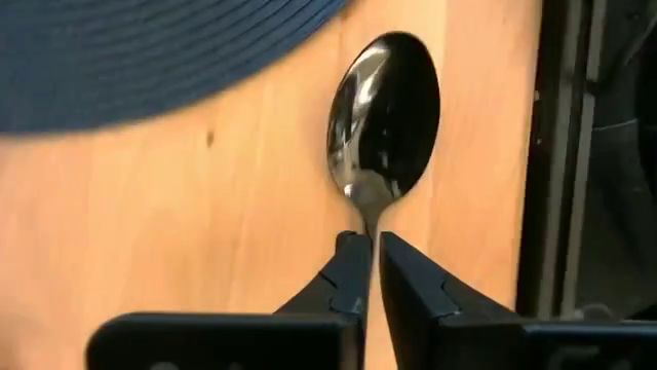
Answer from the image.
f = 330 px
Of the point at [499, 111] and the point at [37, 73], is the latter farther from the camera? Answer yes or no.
No.
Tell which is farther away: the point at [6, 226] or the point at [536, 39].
The point at [536, 39].
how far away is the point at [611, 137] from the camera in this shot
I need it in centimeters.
About 15.8 cm.
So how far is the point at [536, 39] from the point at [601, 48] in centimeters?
About 2.9 cm.
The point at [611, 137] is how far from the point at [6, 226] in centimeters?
About 26.7 cm.
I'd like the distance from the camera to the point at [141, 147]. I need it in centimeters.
About 13.7 cm.
